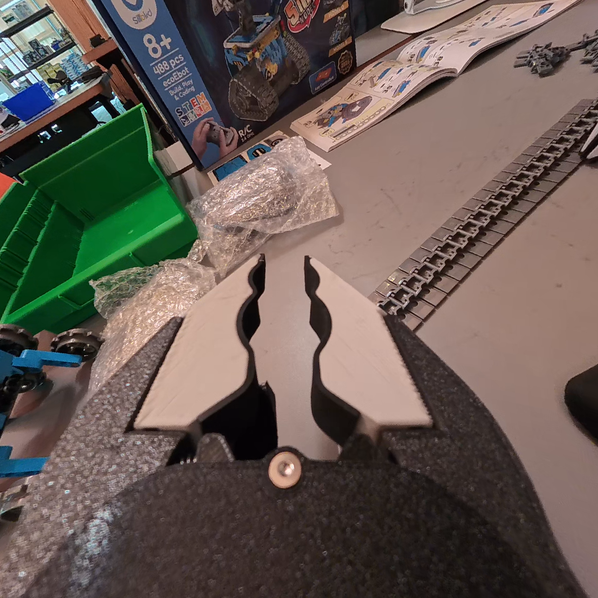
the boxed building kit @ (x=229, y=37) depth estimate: 34.7 cm
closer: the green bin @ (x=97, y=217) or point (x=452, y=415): Point (x=452, y=415)
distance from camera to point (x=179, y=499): 4.9 cm
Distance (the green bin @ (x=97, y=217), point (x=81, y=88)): 159.0 cm
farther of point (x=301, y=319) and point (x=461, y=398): Point (x=301, y=319)
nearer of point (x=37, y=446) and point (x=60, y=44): Point (x=37, y=446)
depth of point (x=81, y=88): 141.1 cm
